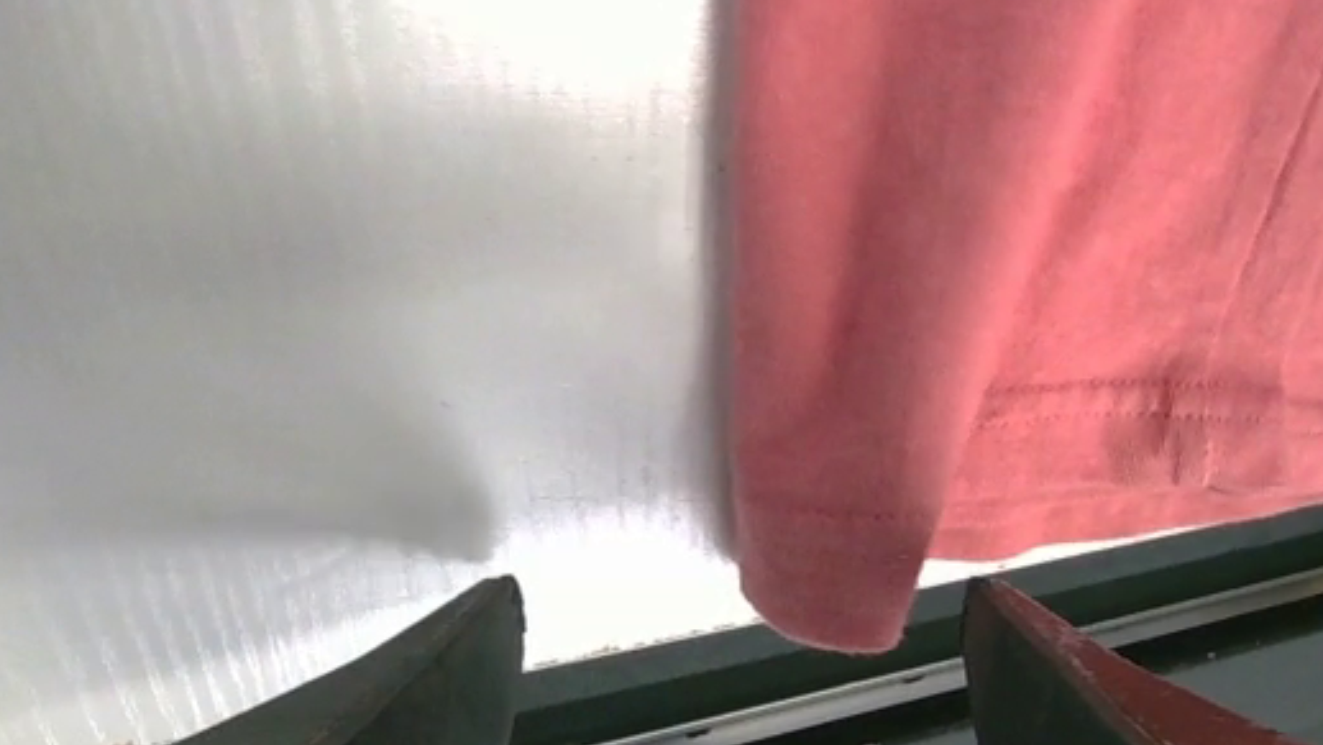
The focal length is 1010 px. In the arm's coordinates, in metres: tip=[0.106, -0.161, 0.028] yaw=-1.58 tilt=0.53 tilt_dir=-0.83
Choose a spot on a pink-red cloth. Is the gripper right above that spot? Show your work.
Pink-red cloth: pixel (1145, 165)
Going straight down, the gripper lands at: (669, 524)
Gap right in the picture ≈ 0.083 m
Gap up in the picture ≈ 0.052 m
Picture right, in the arm's axes = (cos(yaw), sin(yaw)) = (cos(-1.58), sin(-1.58)) = (-0.009, -1.000)
Picture up, in the arm's axes = (-sin(yaw), cos(yaw)) = (1.000, -0.009)
Move = gap right · picture right + gap up · picture up = 0.083 · (-0.009, -1.000) + 0.052 · (1.000, -0.009) = (0.051, -0.083) m
New position = tip + move = (0.106, -0.161) + (0.051, -0.083) = (0.157, -0.244) m
Distance to move = √(0.051² + (-0.083)²) = 0.097 m
Lined up (within 0.02 m)? 0.097 ≥ 0.02, so no
